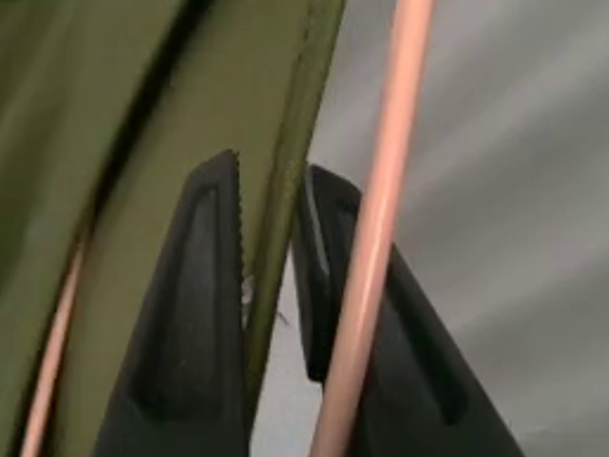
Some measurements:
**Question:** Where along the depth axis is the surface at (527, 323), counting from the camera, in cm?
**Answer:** 126.1 centimetres or so.

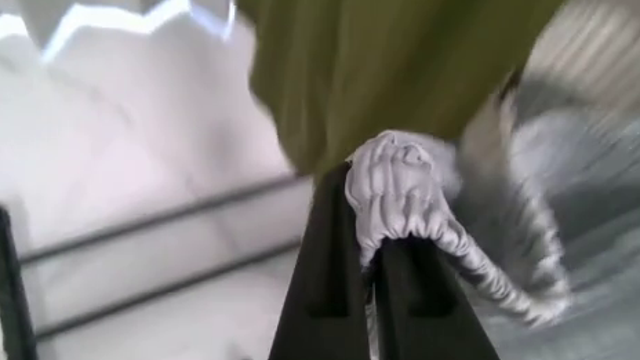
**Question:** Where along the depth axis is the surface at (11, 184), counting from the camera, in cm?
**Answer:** 85.7 centimetres or so.

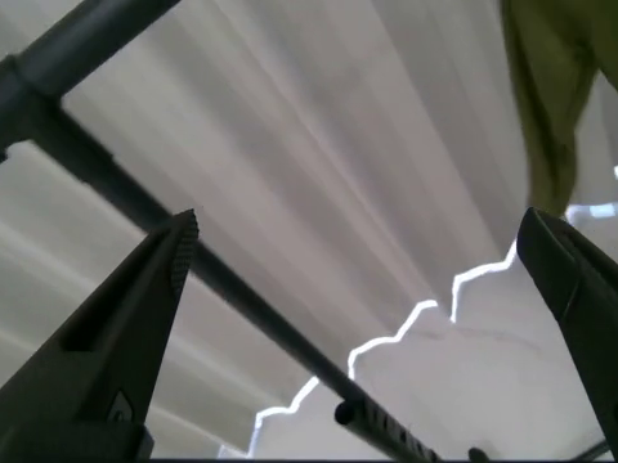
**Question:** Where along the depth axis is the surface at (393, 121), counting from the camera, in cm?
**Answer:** 94.4 centimetres or so.

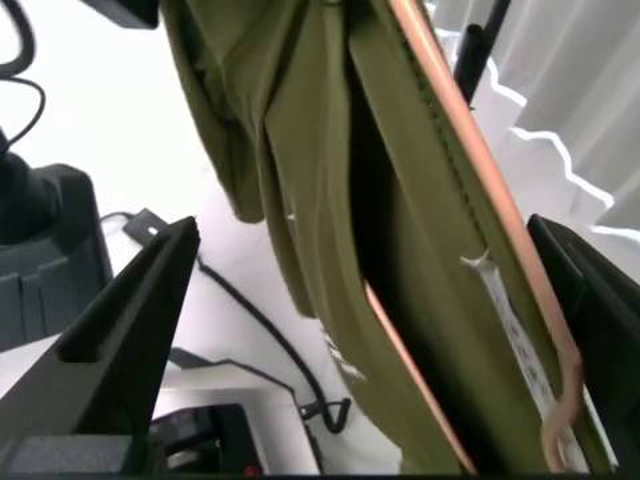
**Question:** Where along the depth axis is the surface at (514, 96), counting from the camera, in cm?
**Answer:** 146.6 centimetres or so.

